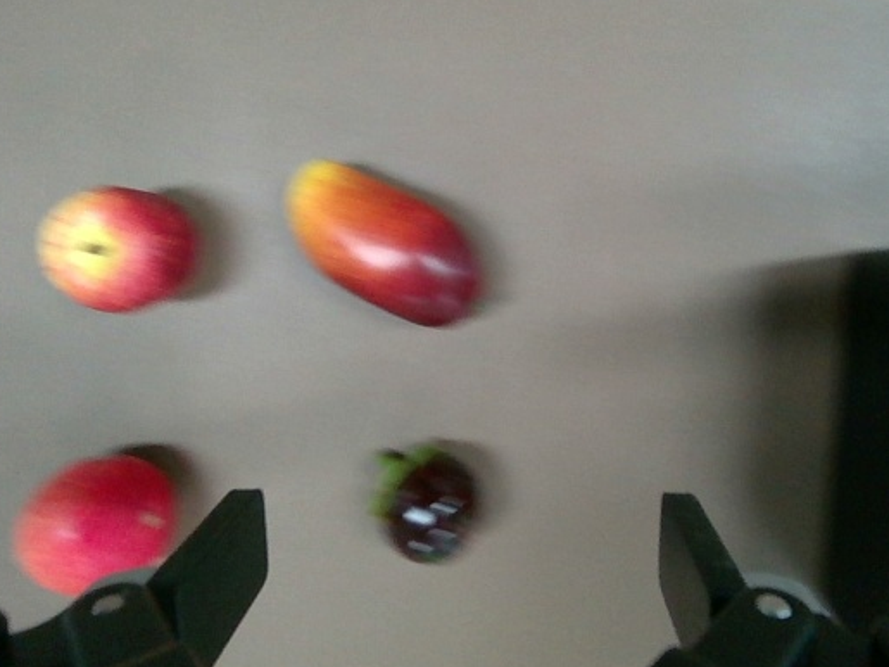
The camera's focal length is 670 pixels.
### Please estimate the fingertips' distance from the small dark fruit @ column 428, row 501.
21.6 centimetres

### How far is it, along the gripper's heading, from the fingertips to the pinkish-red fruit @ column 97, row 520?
19.3 centimetres

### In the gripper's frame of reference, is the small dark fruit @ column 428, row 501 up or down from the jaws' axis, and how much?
8.0 centimetres down

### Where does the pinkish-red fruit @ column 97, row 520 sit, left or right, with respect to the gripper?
left

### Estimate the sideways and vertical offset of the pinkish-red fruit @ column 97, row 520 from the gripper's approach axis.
21.4 centimetres left / 9.0 centimetres down

